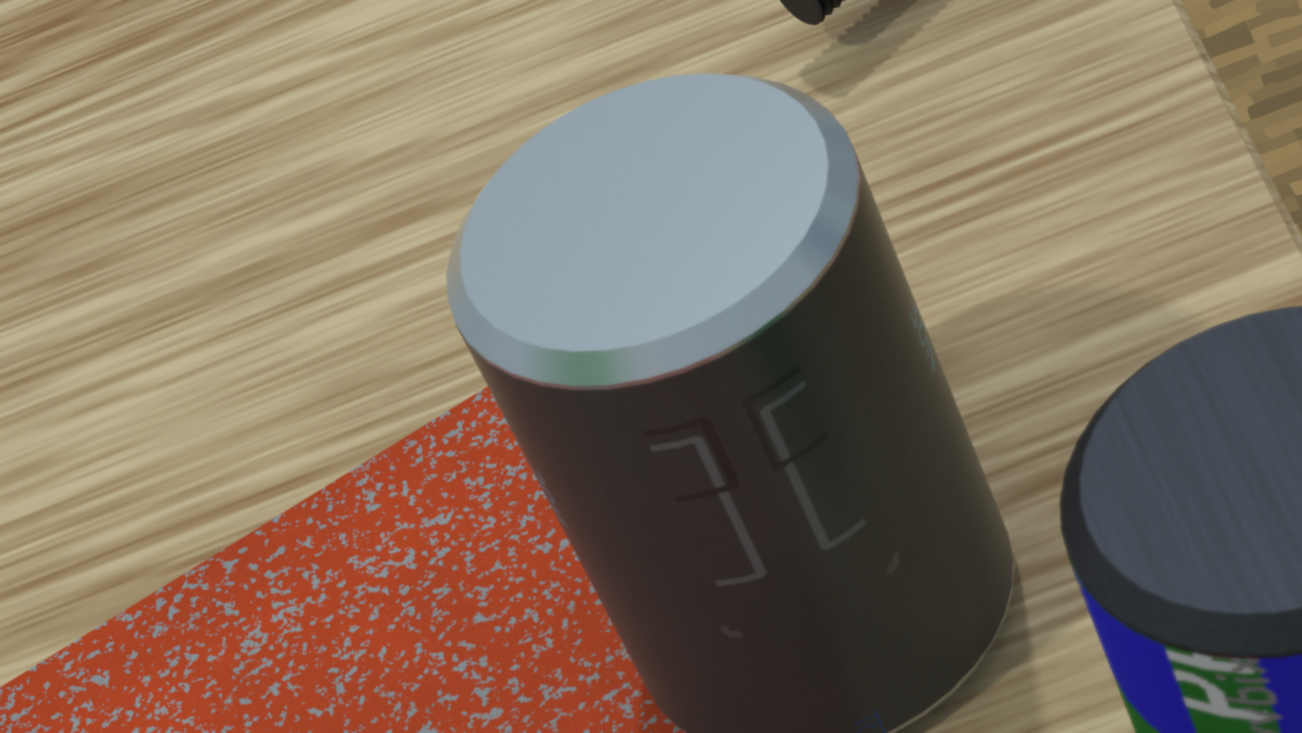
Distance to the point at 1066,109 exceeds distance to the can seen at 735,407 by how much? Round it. 17 cm.
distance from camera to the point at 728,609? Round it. 64 cm.
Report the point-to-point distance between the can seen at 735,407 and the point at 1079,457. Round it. 9 cm.
